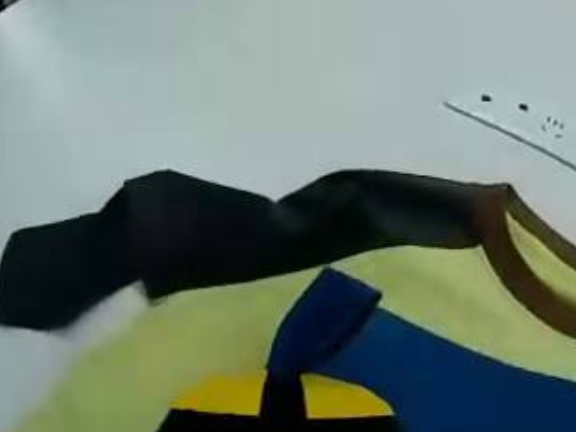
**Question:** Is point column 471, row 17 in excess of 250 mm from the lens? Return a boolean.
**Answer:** True

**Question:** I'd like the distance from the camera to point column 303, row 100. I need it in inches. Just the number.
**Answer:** 12.1

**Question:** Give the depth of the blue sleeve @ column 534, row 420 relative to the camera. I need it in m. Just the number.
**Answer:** 0.135

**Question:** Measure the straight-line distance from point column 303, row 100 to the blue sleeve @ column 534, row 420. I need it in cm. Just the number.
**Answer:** 27.6

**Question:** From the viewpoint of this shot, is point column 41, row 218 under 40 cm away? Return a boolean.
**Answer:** True

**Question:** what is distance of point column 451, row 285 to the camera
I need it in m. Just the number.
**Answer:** 0.187

